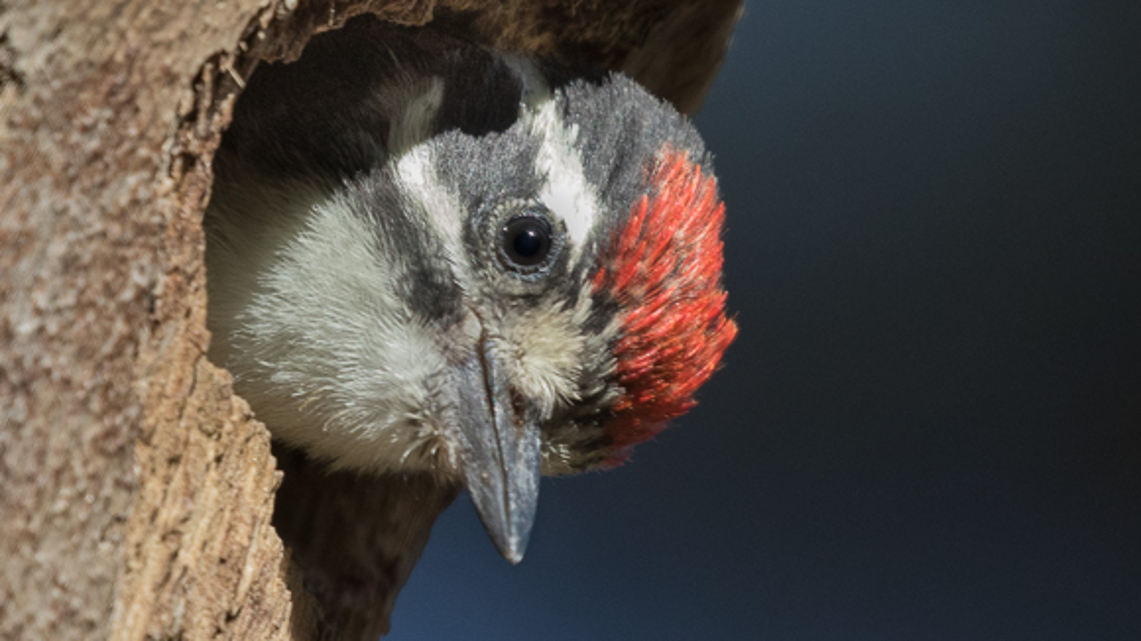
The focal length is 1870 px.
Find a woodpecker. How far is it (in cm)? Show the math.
Pixel: (461, 264)
Edge pixels: (213, 189), (728, 343)
Apparent size = sqrt((728 - 213)**2 + (343 - 189)**2) = 538 px
Actual size ~ 3.8 cm
Distance = focal length * actual size / apparent size = 1870 * 3.8 / 538 = 13.2 cm
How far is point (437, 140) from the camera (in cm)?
13.3
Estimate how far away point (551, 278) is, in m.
0.130
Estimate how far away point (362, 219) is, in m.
0.131
